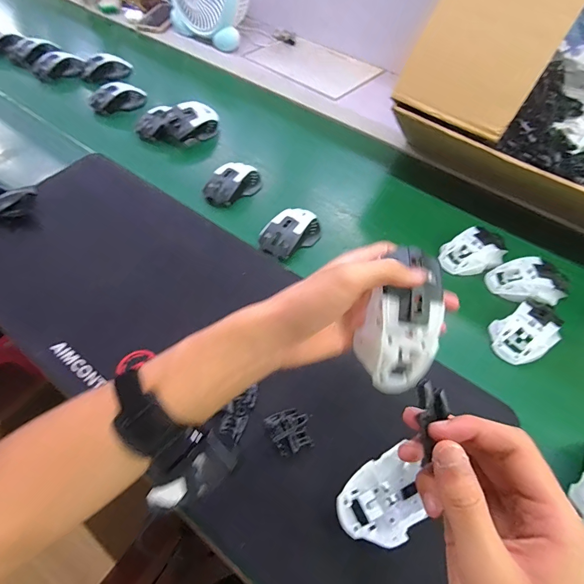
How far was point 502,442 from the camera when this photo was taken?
0.198m

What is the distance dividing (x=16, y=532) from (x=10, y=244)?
0.478m

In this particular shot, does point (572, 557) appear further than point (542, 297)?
No

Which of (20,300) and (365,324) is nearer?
(365,324)

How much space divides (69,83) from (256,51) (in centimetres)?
47.4

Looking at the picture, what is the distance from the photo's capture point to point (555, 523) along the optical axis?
17.9 centimetres

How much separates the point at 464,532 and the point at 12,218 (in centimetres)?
70.1

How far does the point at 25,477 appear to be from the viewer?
230mm

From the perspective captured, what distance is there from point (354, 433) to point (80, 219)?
508 millimetres

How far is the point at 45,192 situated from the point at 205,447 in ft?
1.880

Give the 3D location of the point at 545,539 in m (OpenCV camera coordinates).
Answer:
(0.123, 0.120, 0.177)

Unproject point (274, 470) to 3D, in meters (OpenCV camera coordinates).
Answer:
(-0.019, 0.195, 0.399)

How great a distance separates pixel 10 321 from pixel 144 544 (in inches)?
20.88

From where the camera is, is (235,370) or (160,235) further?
(160,235)

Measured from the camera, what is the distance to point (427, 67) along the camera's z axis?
1.835 feet

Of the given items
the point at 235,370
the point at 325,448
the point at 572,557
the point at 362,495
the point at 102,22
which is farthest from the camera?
the point at 102,22

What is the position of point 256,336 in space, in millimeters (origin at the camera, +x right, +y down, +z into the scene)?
(-25, 32, 265)

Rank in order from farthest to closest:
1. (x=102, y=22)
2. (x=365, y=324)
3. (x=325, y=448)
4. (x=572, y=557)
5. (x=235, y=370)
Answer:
(x=102, y=22)
(x=325, y=448)
(x=365, y=324)
(x=235, y=370)
(x=572, y=557)

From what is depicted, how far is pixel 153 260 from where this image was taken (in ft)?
1.848

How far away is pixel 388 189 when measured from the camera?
75.0 centimetres

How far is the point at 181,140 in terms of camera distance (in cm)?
72.5

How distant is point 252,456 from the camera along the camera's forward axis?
401 mm

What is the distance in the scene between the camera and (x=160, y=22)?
42.20 inches
